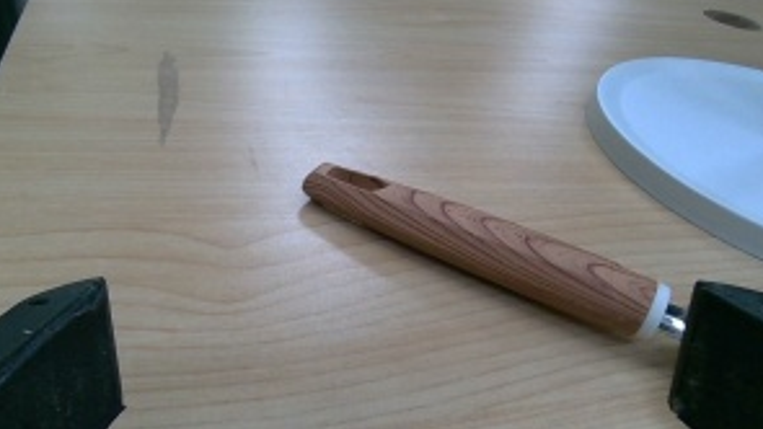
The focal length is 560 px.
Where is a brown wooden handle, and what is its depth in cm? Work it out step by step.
Location: (559, 275)
Edges: (309, 176), (658, 315)
Apparent size = sqrt((658 - 309)**2 + (315 - 176)**2) = 376 px
True size ~ 11.9 cm
Distance = focal length * true size / apparent size = 560 * 11.9 / 376 = 17.7 cm
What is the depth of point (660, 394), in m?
0.160
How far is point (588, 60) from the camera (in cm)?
35.7
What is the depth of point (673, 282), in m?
0.199
